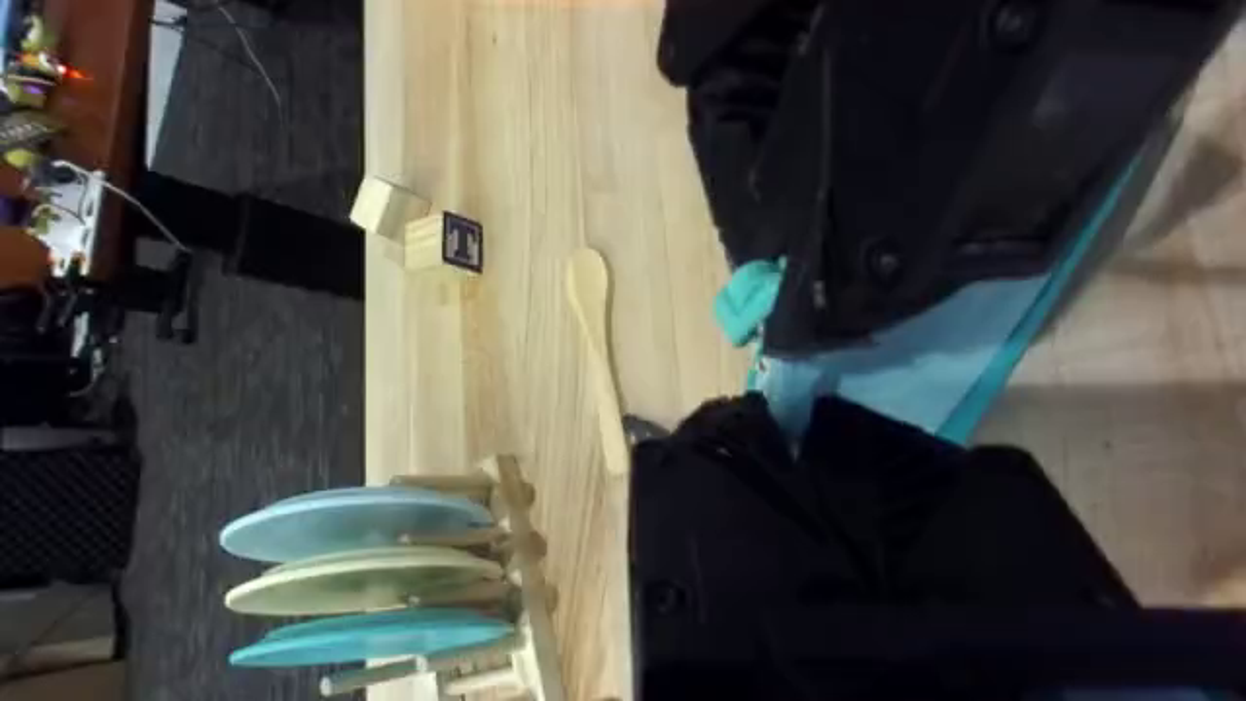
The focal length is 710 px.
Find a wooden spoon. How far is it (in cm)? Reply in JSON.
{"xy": [586, 265], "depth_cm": 34.7}
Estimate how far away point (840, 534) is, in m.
0.140
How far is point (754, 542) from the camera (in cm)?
13.4
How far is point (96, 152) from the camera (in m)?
1.067
